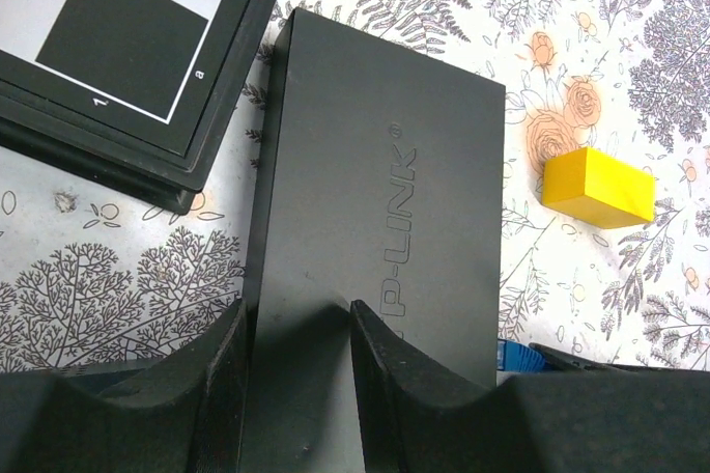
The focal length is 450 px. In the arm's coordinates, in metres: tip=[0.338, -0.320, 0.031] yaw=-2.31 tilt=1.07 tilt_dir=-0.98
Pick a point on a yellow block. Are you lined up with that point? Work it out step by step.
Yellow block: at (597, 189)
Going straight down, the gripper lands at: (304, 304)
Gap right in the image ≈ 0.147 m
Gap up in the image ≈ 0.055 m
Image right, in the arm's axes = (cos(yaw), sin(yaw)) = (cos(-2.31), sin(-2.31)) = (-0.674, -0.739)
Image up, in the arm's axes = (-sin(yaw), cos(yaw)) = (0.739, -0.674)
Move = gap right × image right + gap up × image up = 0.147 × (-0.674, -0.739) + 0.055 × (0.739, -0.674) = (-0.058, -0.146) m
Target = tip + move = (0.338, -0.320) + (-0.058, -0.146) = (0.280, -0.466) m
Distance to move = √((-0.058)² + (-0.146)²) = 0.157 m
Lined up (within 0.02 m)? 0.157 ≥ 0.02, so no
